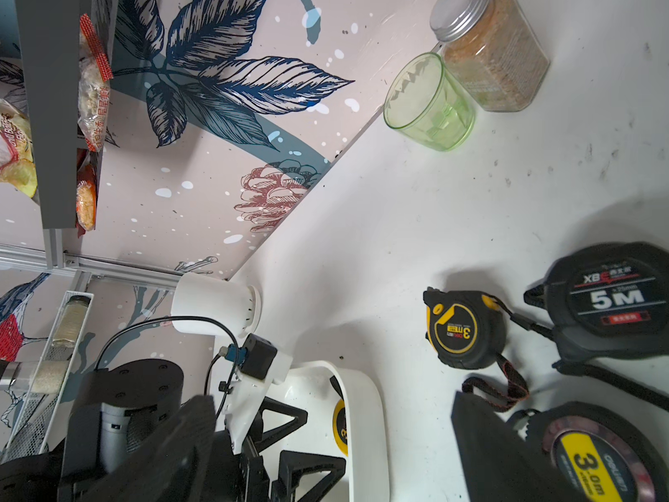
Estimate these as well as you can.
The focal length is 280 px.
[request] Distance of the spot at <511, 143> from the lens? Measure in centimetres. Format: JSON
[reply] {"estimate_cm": 27.4}
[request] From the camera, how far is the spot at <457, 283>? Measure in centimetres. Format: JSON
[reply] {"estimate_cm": 28.8}
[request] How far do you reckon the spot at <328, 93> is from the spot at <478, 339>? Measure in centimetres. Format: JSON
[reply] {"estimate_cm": 42.4}
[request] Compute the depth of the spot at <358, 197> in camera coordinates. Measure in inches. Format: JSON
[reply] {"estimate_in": 17.6}
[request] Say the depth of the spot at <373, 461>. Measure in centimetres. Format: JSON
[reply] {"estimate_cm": 27.8}
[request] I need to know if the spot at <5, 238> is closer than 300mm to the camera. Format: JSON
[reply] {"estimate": false}
